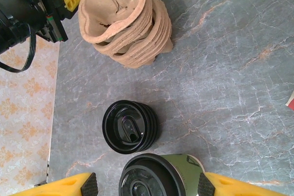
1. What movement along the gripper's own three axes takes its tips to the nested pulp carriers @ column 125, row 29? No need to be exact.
left 1 inch, up 2 inches and forward 7 inches
